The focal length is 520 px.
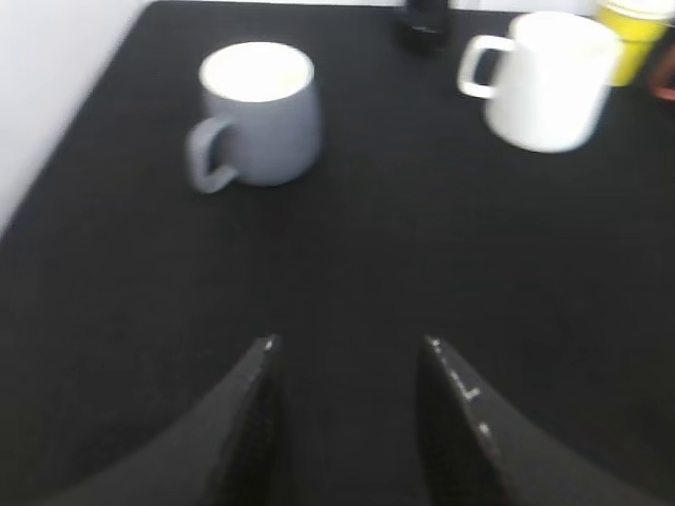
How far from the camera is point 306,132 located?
0.39 meters

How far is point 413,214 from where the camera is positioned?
394 millimetres

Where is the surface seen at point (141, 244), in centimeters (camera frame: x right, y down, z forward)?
(-13.8, 0.6, 36.6)

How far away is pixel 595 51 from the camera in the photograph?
440mm

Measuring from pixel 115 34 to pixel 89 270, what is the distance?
33.8cm

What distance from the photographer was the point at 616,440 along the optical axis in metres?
0.28

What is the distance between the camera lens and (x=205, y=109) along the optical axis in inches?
18.79

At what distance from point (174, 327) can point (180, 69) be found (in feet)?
1.00

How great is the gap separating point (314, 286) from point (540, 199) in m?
0.20

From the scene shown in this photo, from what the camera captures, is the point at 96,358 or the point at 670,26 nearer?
the point at 96,358

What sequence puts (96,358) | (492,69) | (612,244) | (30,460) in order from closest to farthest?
(30,460), (96,358), (612,244), (492,69)

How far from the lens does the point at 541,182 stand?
0.42 meters

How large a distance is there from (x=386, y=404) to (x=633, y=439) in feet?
0.44

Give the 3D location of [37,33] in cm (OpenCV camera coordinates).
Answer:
(-26.5, -17.9, 46.2)

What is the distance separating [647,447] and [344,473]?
0.16 metres

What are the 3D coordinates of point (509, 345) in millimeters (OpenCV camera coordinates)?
(106, 67, 320)

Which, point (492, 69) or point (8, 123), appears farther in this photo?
point (492, 69)

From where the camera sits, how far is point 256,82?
0.40 m

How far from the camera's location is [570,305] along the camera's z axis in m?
0.34

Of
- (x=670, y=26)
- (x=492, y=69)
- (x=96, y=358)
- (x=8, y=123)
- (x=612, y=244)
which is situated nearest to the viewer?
(x=96, y=358)

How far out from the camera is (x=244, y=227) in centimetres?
38.0

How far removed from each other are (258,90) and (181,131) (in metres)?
0.09

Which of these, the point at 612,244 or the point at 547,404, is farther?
the point at 612,244
